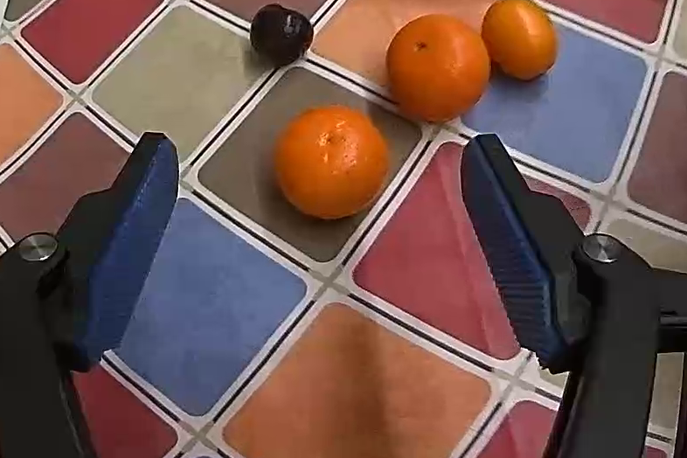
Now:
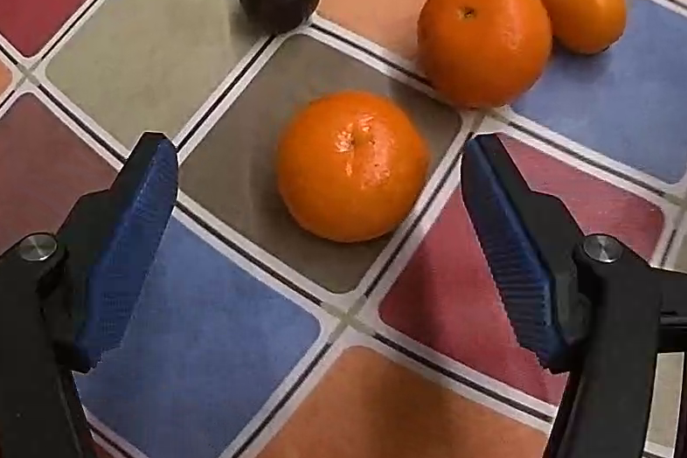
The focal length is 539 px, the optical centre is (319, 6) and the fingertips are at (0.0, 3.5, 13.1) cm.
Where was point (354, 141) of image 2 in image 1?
[330, 138]
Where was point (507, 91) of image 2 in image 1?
[455, 108]
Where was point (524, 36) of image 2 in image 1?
[465, 64]
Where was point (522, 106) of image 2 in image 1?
[470, 120]
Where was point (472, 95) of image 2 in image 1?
[428, 112]
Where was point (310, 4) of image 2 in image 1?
[305, 44]
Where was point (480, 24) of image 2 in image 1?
[430, 56]
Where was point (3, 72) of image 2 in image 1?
[55, 95]
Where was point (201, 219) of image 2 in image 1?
[216, 206]
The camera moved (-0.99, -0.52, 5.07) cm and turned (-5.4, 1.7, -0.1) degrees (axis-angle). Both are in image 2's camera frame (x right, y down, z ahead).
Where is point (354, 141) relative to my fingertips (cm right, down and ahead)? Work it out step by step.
Same point in image 1: (330, 138)
Lens distortion: small
With the camera's turn undone = (330, 138) rotated by (5.4, -1.7, 0.1) degrees = (314, 85)
Parallax in y = 85 - 141 = -56 px
Pixels from centre = 85 - 6 = 79 px
Depth = (focal length * move down - pixels from centre * move ahead) / parallax = (539 * (-0.52) - 79 * 5.07) / (-56) = (-280.28 - 400.53) / (-56) = -680.81 / (-56) = 12.2 cm
Right of the camera = (x - centre x) * depth / focal length = (354 - 319) * 12.2 / 539 = 0.8 cm
Down from the camera = (y - centre y) * depth / focal length = (141 - 6) * 12.2 / 539 = 3.1 cm
Offset = (right, down, depth) - fingertips = (0.8, 3.1, 12.2) - (0.0, 3.5, 13.1) = (0.8, -0.4, -0.9) cm
Is that point where the fingertips would close? yes
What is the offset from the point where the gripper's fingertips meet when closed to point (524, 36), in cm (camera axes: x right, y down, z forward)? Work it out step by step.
Same point in image 1: (465, 64)
Lens distortion: small
With the camera's turn undone = (465, 64) rotated by (5.4, -1.7, 0.1) degrees = (447, 13)
Parallax in x = 447 - 524 = -77 px
Pixels from centre = 447 - 319 = 128 px
Depth = (focal length * move right - pixels from centre * move ahead) / parallax = (539 * (-0.99) - 128 * 5.07) / (-77) = (-533.61 - 648.96) / (-77) = -1182.57 / (-77) = 15.4 cm
Right of the camera ≈ 6.2 cm
Down from the camera ≈ 0.9 cm
Offset = (right, down, depth) - fingertips = (6.2, 0.9, 15.4) - (0.0, 3.5, 13.1) = (6.2, -2.6, 2.3) cm
Is that point where the fingertips would close? no
